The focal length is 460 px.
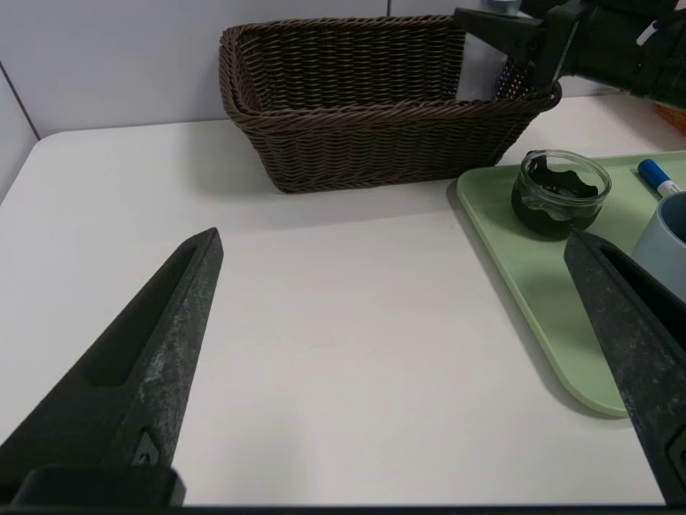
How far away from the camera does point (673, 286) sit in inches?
10.17

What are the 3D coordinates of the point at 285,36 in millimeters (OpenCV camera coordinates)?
(-60, -231, 480)

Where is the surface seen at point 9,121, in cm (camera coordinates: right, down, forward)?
(-33.9, -13.8, 47.1)

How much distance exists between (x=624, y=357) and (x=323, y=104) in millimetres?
487

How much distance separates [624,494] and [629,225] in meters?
0.248

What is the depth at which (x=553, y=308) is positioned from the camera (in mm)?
342

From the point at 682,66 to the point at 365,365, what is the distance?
0.927 feet

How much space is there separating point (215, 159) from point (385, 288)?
0.803 feet

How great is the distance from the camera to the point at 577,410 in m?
0.288

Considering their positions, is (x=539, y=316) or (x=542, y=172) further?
(x=542, y=172)

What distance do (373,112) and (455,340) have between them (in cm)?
18.3

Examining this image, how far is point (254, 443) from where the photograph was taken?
27.6 centimetres

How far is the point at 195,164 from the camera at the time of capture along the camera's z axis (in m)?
0.477

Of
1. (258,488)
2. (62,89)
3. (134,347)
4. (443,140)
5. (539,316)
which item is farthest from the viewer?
(62,89)

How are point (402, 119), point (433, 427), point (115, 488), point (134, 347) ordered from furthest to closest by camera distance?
point (402, 119), point (433, 427), point (134, 347), point (115, 488)

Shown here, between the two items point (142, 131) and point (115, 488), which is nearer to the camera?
point (115, 488)

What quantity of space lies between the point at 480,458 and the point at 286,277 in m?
0.191

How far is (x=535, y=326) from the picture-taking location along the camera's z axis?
319 millimetres

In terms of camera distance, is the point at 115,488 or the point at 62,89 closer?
the point at 115,488

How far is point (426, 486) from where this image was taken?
0.847 ft

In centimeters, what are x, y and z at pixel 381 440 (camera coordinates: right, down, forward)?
(2.4, 11.0, 27.7)

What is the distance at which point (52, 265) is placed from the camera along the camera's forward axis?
0.380 metres

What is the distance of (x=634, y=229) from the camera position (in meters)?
0.405
